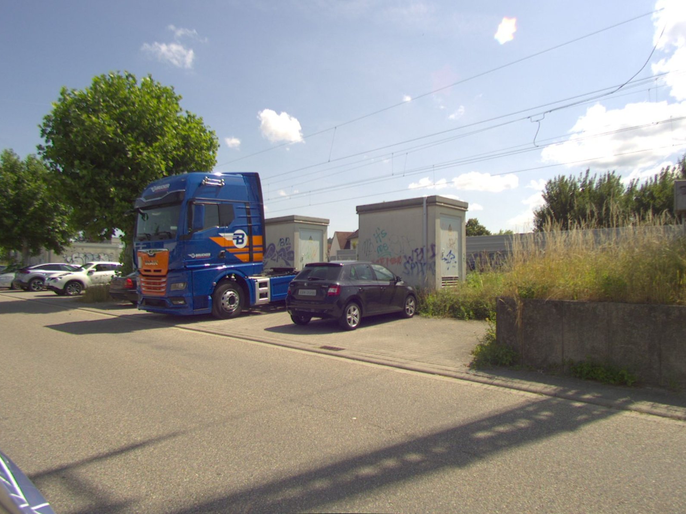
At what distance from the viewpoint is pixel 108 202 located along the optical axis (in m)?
15.4

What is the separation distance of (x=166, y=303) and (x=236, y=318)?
1793 millimetres

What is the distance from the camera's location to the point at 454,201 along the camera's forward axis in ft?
42.2

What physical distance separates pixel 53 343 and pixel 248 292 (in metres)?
4.58

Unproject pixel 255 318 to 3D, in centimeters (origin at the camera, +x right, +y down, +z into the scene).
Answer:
(-225, 155, 1110)

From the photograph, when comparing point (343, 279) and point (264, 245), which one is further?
point (264, 245)

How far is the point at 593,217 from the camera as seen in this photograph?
2669 centimetres

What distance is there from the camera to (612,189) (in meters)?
27.7

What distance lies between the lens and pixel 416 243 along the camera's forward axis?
1262 cm

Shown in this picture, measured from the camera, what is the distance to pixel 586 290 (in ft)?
17.7

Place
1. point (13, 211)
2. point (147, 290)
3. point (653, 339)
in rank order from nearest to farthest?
point (653, 339)
point (147, 290)
point (13, 211)

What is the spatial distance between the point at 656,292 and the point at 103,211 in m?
15.9

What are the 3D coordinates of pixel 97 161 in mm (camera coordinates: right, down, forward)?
(-8924, -3385, 15571)

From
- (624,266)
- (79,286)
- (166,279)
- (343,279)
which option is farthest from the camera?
(79,286)

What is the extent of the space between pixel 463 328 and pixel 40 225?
29396 millimetres

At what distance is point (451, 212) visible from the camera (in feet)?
42.3

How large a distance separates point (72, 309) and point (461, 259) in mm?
12643

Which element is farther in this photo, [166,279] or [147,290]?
[147,290]

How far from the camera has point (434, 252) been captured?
39.9 ft

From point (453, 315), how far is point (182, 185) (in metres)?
7.47

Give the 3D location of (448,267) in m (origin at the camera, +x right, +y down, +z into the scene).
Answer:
(3.16, 0.29, 12.77)

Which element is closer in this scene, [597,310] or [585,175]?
[597,310]

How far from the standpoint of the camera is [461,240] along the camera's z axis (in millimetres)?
13306
